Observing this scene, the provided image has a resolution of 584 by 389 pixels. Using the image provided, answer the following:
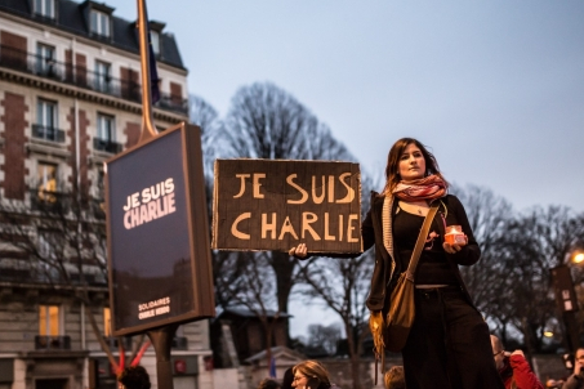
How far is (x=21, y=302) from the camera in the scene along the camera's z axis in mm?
29769

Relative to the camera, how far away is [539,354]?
165ft

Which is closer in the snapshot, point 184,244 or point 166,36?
point 184,244

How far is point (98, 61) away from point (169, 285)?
107ft

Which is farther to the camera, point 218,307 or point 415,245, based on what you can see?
point 218,307

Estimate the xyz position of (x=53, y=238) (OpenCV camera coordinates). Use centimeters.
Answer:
(-920, 172, 2849)

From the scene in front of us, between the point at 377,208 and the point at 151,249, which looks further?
the point at 151,249

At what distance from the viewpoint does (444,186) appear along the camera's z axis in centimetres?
390

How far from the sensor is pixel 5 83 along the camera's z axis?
106 ft

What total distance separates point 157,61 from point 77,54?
447 centimetres

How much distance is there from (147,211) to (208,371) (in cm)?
2996

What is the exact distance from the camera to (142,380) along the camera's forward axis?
260 inches

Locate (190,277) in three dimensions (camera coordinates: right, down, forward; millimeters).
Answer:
(-828, 676, 6035)

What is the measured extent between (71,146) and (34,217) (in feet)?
21.5

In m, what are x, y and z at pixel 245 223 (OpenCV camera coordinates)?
(-0.26, 0.16, 4.10)

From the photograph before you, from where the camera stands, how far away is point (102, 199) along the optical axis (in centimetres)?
2945

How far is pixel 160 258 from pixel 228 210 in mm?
2478

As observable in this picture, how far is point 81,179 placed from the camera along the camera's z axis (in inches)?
1246

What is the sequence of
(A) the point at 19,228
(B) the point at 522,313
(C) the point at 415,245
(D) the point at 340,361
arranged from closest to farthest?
(C) the point at 415,245, (A) the point at 19,228, (D) the point at 340,361, (B) the point at 522,313

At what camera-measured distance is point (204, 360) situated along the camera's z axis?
1395 inches

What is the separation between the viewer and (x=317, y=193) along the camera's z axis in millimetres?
4170

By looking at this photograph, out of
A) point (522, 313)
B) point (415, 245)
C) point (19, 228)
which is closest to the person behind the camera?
point (415, 245)

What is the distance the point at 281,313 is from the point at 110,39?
17.4 meters
